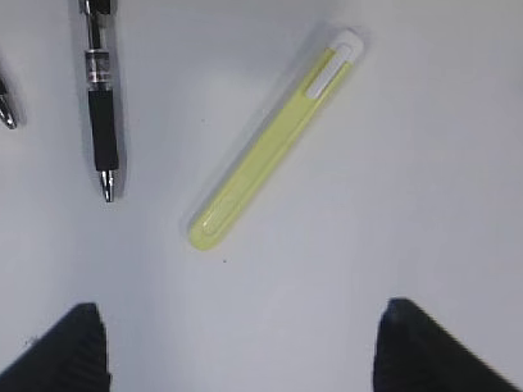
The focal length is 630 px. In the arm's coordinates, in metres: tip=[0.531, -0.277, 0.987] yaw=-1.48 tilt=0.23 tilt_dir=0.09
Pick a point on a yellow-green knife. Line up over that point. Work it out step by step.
Yellow-green knife: at (276, 141)
Going straight down, the gripper lands at: (231, 160)
Error right in the picture ≈ 0.022 m
Error up in the picture ≈ 0.010 m
Picture right, in the arm's axes = (cos(yaw), sin(yaw)) = (cos(-1.48), sin(-1.48)) = (0.091, -0.996)
Picture up, in the arm's axes = (-sin(yaw), cos(yaw)) = (0.996, 0.091)
Move = error right × picture right + error up × picture up = 0.022 × (0.091, -0.996) + 0.010 × (0.996, 0.091) = (0.012, -0.021) m
New position = tip + move = (0.531, -0.277) + (0.012, -0.021) = (0.543, -0.298) m
Length of the move = √(0.012² + (-0.021)²) = 0.024 m
Lined up to begin with (within 0.02 m)? 0.024 ≥ 0.02, so no
